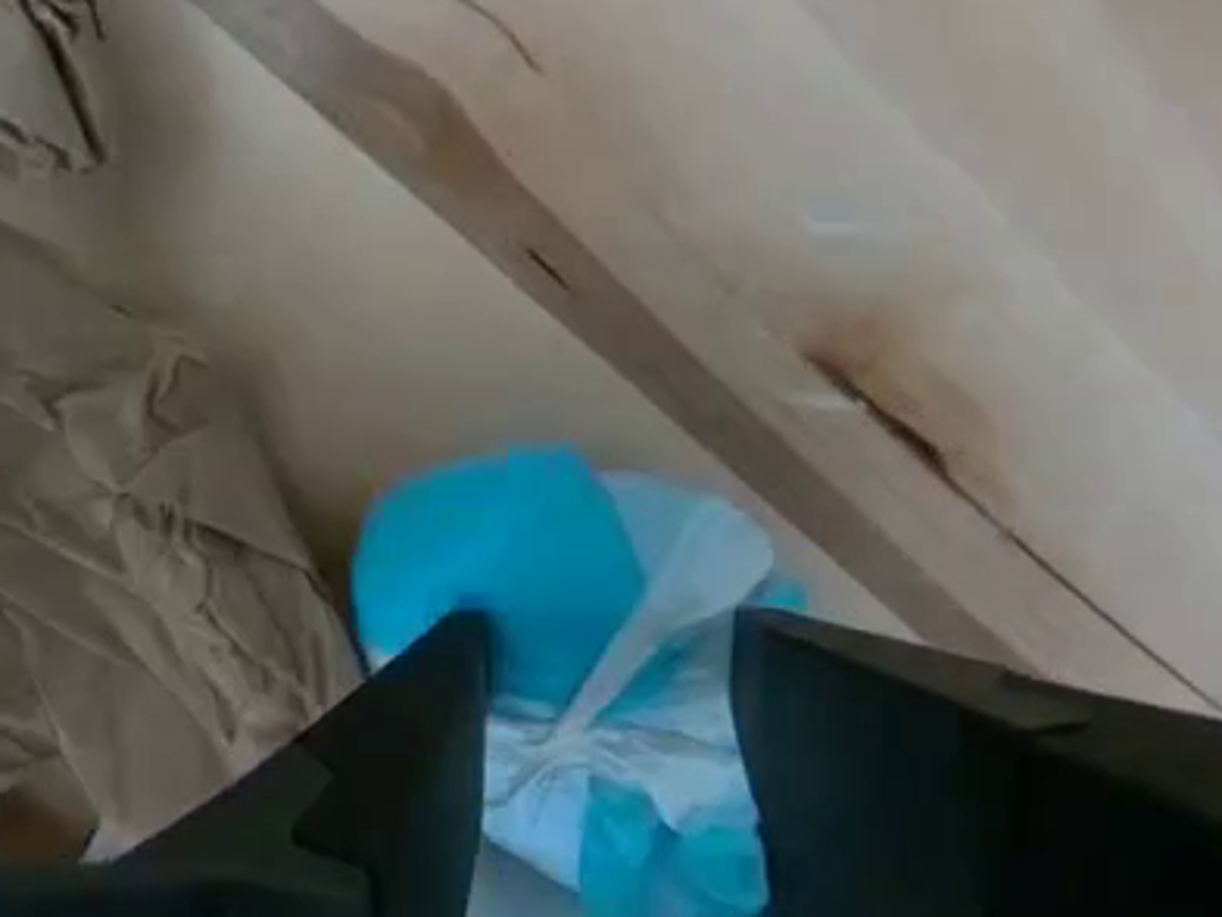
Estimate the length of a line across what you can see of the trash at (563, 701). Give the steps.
Actual size ≈ 5.1 cm
Endpoints: (542, 872), (592, 470)
Size in pixels = √((592 - 542)² + (872 - 470)²) = 405 px
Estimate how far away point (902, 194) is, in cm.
11.8
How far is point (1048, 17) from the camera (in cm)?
11.2
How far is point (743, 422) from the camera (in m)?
0.127
